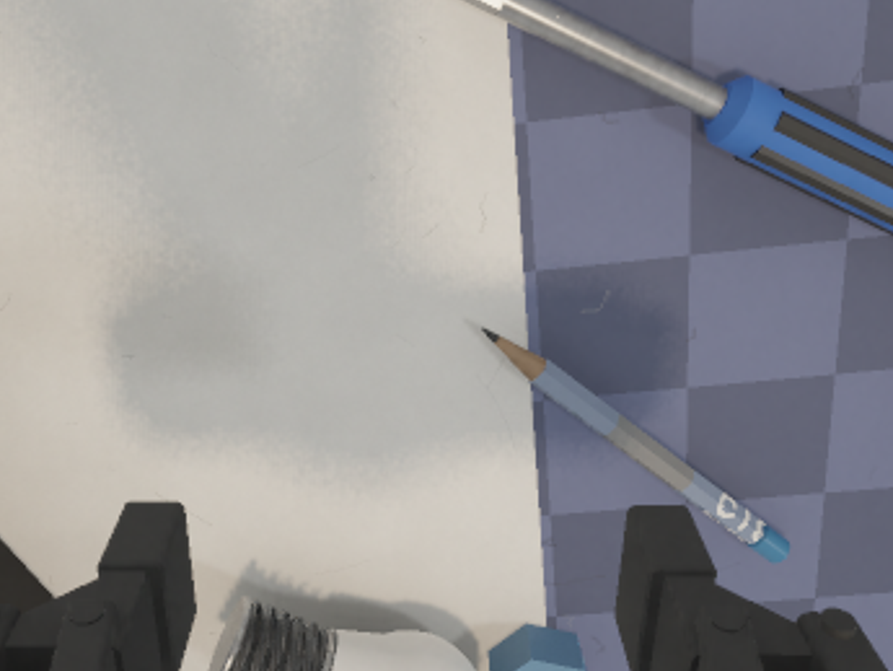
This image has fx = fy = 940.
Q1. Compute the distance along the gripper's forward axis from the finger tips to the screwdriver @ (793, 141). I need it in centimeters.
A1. approximately 5.8 centimeters

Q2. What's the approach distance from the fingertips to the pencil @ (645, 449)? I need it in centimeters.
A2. approximately 6.8 centimeters

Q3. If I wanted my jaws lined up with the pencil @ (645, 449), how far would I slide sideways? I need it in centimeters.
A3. right by 5.9 centimeters

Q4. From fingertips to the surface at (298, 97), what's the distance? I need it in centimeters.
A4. approximately 10.1 centimeters

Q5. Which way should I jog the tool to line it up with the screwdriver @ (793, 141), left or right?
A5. right

